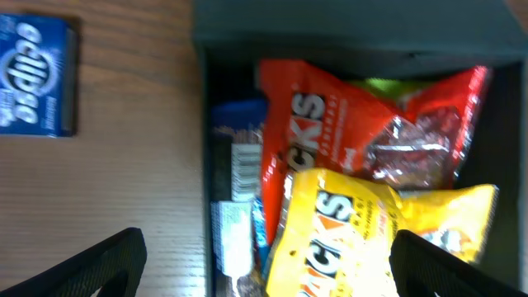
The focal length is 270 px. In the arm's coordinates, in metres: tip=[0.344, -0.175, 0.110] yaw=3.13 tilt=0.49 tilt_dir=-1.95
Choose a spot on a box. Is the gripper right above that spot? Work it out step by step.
Box: at (374, 38)
Where the gripper would land: (242, 203)
Error right in the image ≈ 0.068 m
Error up in the image ≈ 0.095 m
Image right, in the arm's axes = (cos(yaw), sin(yaw)) = (cos(3.13), sin(3.13)) = (-1.000, 0.012)
Image up, in the arm's axes = (-sin(yaw), cos(yaw)) = (-0.012, -1.000)
Move = error right × image right + error up × image up = 0.068 × (-1.000, 0.012) + 0.095 × (-0.012, -1.000) = (-0.069, -0.094) m
Goal = tip + move = (0.344, -0.175) + (-0.069, -0.094) = (0.275, -0.269) m
Distance to move = √((-0.069)² + (-0.094)²) = 0.117 m
Lined up (within 0.02 m)? 0.117 ≥ 0.02, so no
